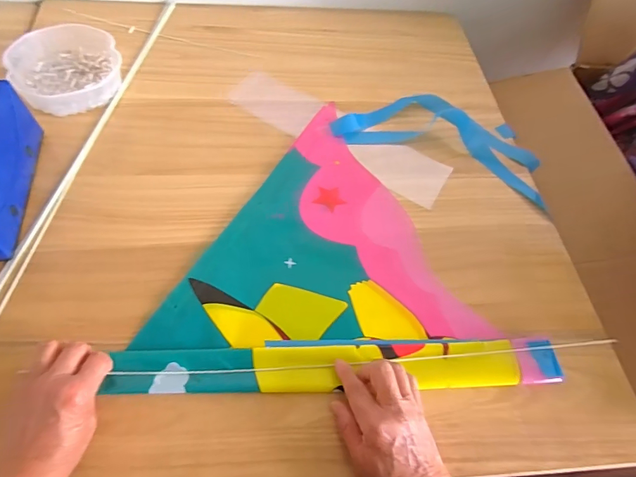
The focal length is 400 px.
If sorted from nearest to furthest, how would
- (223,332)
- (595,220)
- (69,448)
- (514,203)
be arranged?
(69,448) → (223,332) → (514,203) → (595,220)

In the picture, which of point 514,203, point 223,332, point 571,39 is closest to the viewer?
point 223,332

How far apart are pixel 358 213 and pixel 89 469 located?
0.402 m

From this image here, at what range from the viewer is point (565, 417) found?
44.9 cm

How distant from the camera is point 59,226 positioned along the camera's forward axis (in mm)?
462

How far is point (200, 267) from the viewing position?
1.525 feet

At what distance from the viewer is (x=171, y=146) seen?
550mm

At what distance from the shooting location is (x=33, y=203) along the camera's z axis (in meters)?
0.475

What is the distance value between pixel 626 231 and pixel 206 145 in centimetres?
63.2

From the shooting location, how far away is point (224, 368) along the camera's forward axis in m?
0.416

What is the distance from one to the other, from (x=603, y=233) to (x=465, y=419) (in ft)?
1.352

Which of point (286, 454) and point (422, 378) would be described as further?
point (422, 378)

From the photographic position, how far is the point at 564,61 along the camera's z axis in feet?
2.846

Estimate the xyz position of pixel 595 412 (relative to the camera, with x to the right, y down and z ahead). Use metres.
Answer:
(0.292, 0.185, 0.461)

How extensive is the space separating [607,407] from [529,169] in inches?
13.14

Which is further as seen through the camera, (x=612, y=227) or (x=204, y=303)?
(x=612, y=227)

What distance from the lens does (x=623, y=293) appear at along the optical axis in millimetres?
619

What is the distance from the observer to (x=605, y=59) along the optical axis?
82.0cm

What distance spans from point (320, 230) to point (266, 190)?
9.1 cm

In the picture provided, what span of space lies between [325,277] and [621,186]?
50.9cm

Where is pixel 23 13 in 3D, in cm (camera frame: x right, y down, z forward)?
(-52.9, -40.3, 66.3)

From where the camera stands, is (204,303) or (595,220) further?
(595,220)

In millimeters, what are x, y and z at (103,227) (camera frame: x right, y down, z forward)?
(-266, -14, 472)
